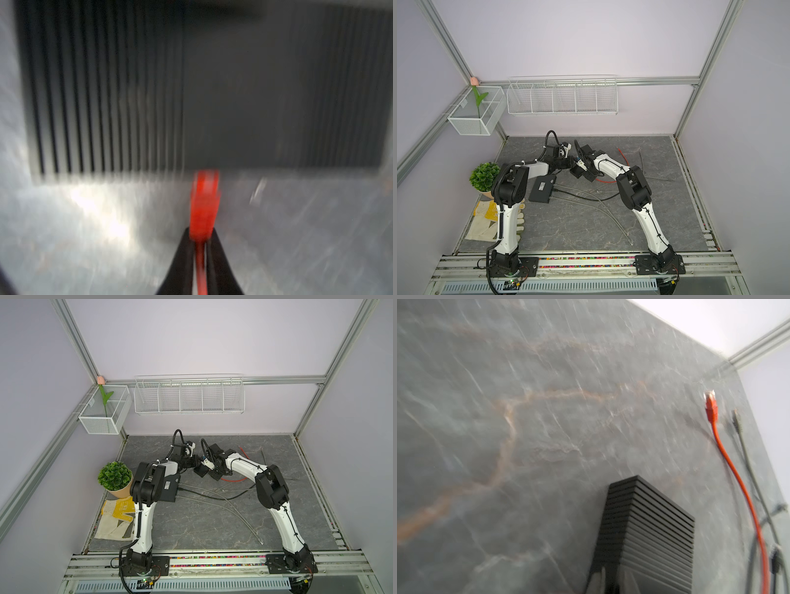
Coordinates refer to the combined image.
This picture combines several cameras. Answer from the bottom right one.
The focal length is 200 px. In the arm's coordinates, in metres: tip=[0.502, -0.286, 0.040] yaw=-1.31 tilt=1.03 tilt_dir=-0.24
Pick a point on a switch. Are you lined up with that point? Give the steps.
Switch: pixel (653, 530)
Where the gripper would land, going straight down: (578, 582)
Offset right in the picture ≈ 0.034 m
Offset up in the picture ≈ 0.025 m
Picture right, in the arm's axes = (cos(yaw), sin(yaw)) = (cos(-1.31), sin(-1.31)) = (0.258, -0.966)
Picture up, in the arm's axes = (-sin(yaw), cos(yaw)) = (0.966, 0.258)
Move = offset right × picture right + offset up × picture up = 0.034 × (0.258, -0.966) + 0.025 × (0.966, 0.258) = (0.033, -0.026) m
New position = tip + move = (0.502, -0.286) + (0.033, -0.026) = (0.535, -0.312) m
Length of the move = √(0.033² + (-0.026)²) = 0.042 m
Lined up (within 0.02 m)? 0.042 ≥ 0.02, so no
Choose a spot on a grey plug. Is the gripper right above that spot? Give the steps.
Grey plug: pixel (737, 422)
Where the gripper would land, going straight down: (578, 582)
Offset right in the picture ≈ 0.323 m
Offset up in the picture ≈ 0.230 m
Picture right, in the arm's axes = (cos(yaw), sin(yaw)) = (cos(-1.31), sin(-1.31)) = (0.258, -0.966)
Picture up, in the arm's axes = (-sin(yaw), cos(yaw)) = (0.966, 0.258)
Move = offset right × picture right + offset up × picture up = 0.323 × (0.258, -0.966) + 0.230 × (0.966, 0.258) = (0.306, -0.253) m
New position = tip + move = (0.502, -0.286) + (0.306, -0.253) = (0.808, -0.539) m
Length of the move = √(0.306² + (-0.253)²) = 0.397 m
Lined up (within 0.02 m)? 0.397 ≥ 0.02, so no
